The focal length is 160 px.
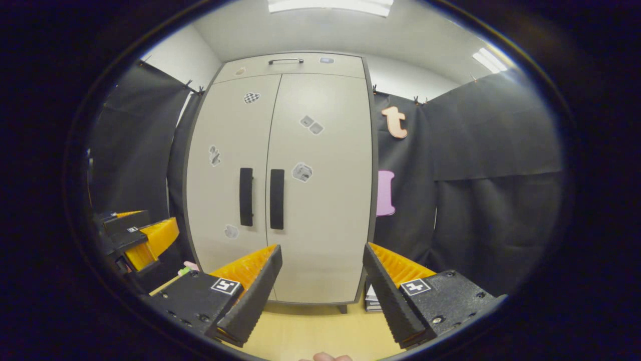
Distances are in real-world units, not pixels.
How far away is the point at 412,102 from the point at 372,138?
3.493 feet

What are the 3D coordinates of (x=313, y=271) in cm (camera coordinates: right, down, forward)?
(-2.2, 26.0, 36.6)

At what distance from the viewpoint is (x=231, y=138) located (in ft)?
1.127

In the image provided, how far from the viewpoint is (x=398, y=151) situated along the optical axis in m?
0.951

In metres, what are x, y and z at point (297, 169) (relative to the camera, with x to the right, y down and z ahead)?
(-0.054, -0.037, 0.358)

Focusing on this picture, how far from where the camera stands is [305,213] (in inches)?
14.20

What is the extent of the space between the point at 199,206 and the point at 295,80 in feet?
1.538

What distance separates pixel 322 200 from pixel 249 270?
0.907ft

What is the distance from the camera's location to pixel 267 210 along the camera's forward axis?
0.358 metres

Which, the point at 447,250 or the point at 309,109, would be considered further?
the point at 447,250

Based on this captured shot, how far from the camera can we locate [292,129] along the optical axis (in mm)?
357

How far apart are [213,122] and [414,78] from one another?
164.0cm

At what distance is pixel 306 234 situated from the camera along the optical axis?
0.361 m

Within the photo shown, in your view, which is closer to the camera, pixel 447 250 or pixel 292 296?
pixel 292 296

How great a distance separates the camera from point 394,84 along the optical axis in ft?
3.266

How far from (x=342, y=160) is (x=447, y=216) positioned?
981mm

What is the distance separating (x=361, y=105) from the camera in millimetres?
368

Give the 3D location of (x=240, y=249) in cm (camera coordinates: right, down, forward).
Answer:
(-21.5, 19.5, 35.5)

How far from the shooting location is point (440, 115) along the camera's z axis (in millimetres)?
814

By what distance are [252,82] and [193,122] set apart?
0.721ft
